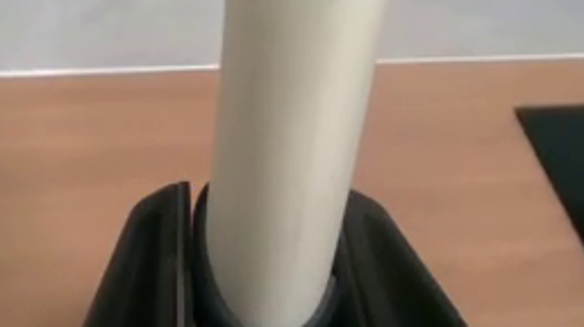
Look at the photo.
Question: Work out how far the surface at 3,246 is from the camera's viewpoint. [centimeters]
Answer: 57.2 cm or so.

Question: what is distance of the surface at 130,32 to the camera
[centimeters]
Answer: 69.1 cm.

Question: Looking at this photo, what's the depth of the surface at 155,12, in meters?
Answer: Around 0.683 m.

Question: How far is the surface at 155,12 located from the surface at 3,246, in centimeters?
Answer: It comes to 25.5 cm.

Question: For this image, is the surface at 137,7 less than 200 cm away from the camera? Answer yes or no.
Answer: Yes

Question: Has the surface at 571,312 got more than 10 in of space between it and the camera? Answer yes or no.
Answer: Yes

